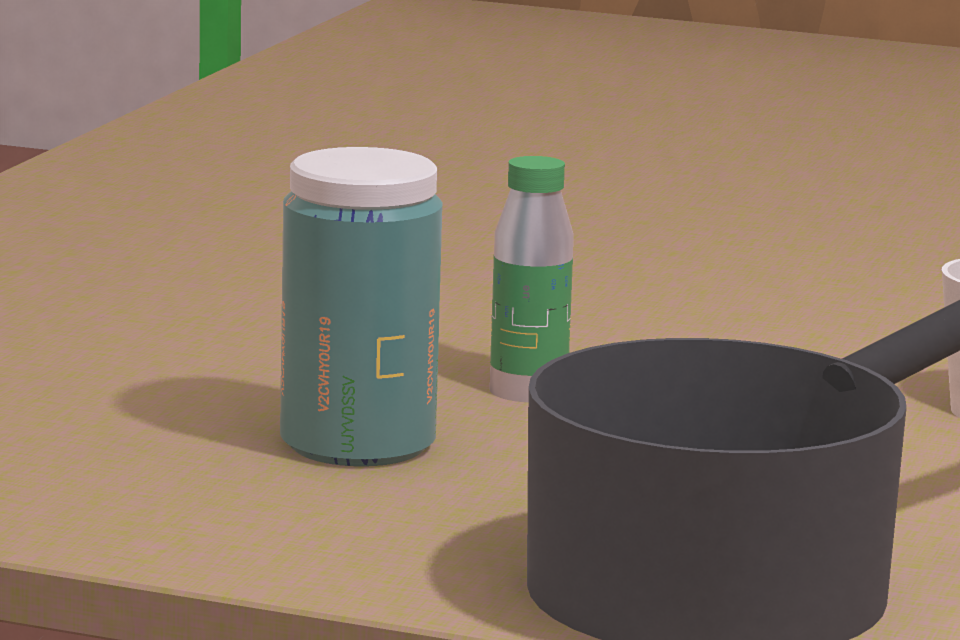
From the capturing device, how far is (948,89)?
2574mm

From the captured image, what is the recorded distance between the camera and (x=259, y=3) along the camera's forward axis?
5.410 metres

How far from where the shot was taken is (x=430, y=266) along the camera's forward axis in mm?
1655

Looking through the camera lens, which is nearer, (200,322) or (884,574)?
(884,574)

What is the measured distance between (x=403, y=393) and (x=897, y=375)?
25.7 centimetres

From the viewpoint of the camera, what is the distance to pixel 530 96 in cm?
250.5

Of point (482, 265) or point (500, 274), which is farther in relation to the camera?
point (482, 265)

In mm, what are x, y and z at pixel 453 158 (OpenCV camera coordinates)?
(-18, -113, 2307)

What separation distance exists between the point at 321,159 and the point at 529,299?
0.160m

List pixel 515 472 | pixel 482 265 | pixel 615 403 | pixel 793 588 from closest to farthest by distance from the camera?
pixel 793 588 → pixel 615 403 → pixel 515 472 → pixel 482 265

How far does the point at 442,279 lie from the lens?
2008mm

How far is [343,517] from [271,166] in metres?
0.706

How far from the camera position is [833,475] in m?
1.427

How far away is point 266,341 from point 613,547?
0.477 metres

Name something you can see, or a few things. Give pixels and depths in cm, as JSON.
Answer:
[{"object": "bottle", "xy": [530, 276], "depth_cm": 175.9}, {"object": "jar", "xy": [360, 306], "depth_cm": 163.9}]

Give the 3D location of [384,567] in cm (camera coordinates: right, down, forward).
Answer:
(-4.4, 11.5, 153.3)

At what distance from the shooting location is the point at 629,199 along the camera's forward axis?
2.210 meters

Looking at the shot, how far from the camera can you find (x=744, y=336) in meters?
1.911
